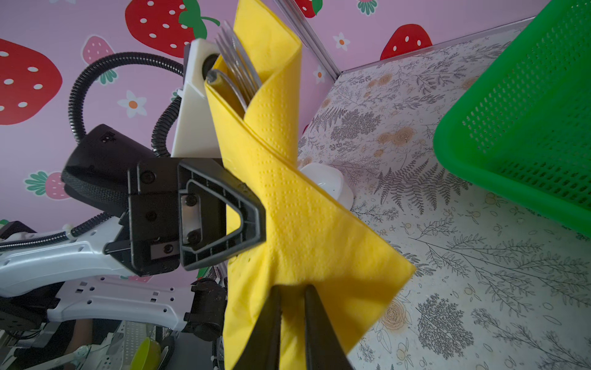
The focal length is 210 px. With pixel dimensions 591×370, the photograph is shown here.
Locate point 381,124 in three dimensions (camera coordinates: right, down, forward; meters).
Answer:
(0.215, -0.127, 0.498)

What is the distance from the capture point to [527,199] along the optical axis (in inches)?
7.38

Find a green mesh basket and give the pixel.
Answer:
[527, 112]

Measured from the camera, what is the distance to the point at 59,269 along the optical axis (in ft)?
0.802

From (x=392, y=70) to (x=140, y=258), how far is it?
66.1cm

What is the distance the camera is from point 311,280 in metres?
0.088

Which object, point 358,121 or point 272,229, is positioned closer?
point 272,229

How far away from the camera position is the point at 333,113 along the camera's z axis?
0.674m

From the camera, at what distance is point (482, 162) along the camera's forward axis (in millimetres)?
297

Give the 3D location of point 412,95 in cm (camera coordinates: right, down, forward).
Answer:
(27.6, -18.1, 47.4)

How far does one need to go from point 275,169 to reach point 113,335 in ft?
4.087

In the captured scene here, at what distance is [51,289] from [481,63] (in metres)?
0.800

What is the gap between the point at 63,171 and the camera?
0.165m

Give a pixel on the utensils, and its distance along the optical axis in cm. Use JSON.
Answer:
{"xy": [235, 71], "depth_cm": 9.8}

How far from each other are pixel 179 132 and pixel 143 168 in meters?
0.035

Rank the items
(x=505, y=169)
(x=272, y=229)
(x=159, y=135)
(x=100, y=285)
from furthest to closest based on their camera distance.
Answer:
(x=100, y=285), (x=505, y=169), (x=159, y=135), (x=272, y=229)

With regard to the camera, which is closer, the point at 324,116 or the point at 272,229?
the point at 272,229

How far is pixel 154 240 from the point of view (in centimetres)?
13.5

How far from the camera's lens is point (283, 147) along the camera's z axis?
0.083m
